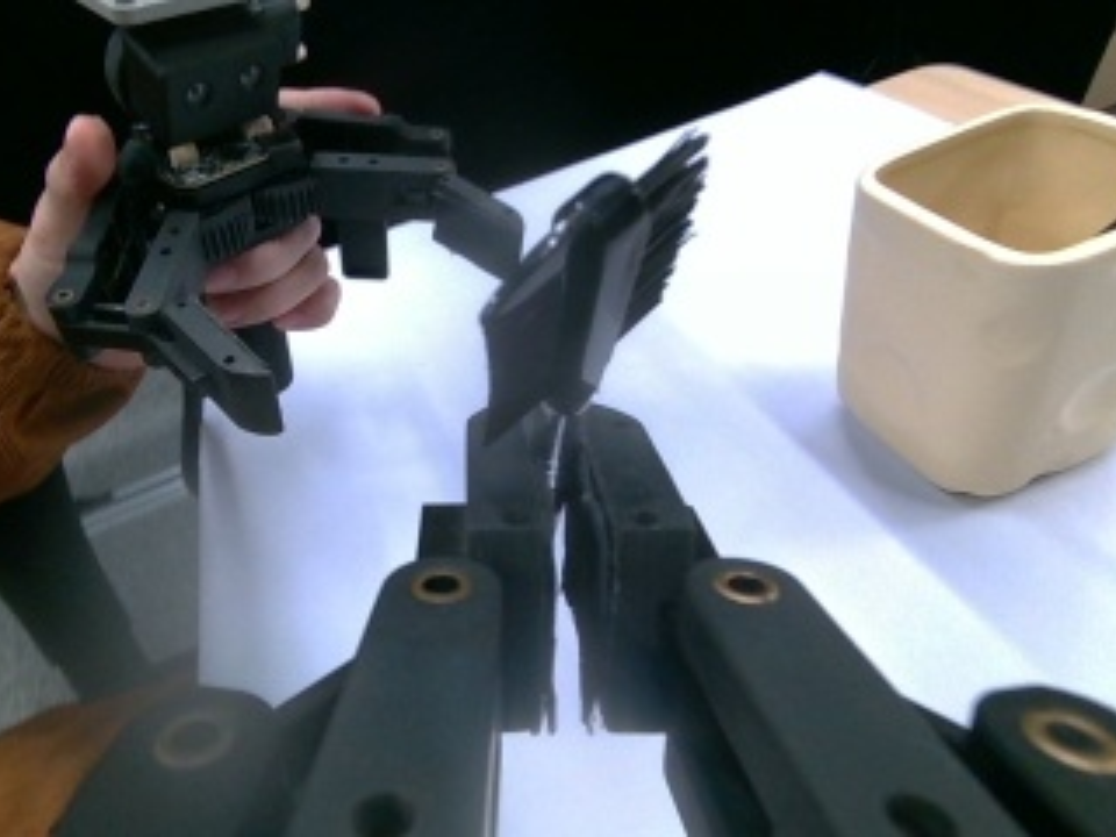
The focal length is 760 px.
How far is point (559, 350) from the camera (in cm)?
7.8
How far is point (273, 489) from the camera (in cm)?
38.3
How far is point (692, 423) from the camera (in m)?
0.348
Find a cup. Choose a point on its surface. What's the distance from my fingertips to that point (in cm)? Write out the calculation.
Where the fingertips would meet: at (540, 461), depth ≈ 11.2 cm
Cup: at (1016, 308), depth ≈ 22.0 cm
Ahead = object depth − fingertip depth = 22.0 − 11.2 = 10.8 cm
Right of the fingertips ≈ 14.8 cm
Down from the fingertips ≈ -3.8 cm
Distance = √(ahead² + right² + down²) = √(10.8² + 14.8² + (-3.8)²) = 18.7 cm
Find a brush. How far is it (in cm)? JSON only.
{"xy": [580, 291], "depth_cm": 7.3}
